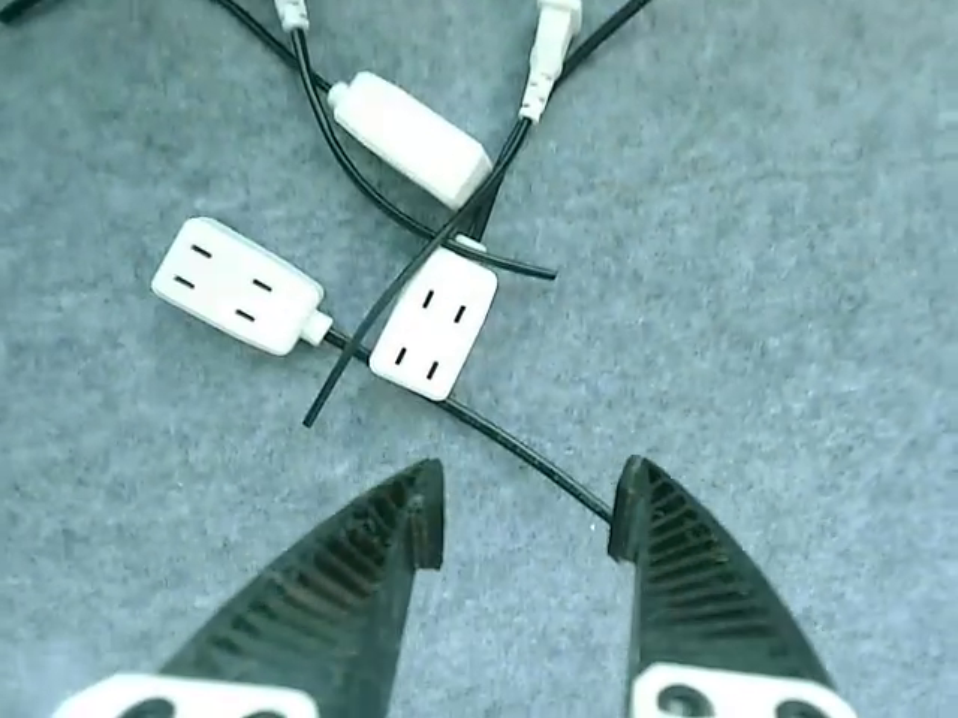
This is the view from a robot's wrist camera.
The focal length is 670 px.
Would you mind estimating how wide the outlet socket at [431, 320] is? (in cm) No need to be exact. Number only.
3

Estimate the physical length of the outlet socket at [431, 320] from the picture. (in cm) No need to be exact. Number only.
5

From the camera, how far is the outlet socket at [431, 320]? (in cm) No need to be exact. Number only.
24

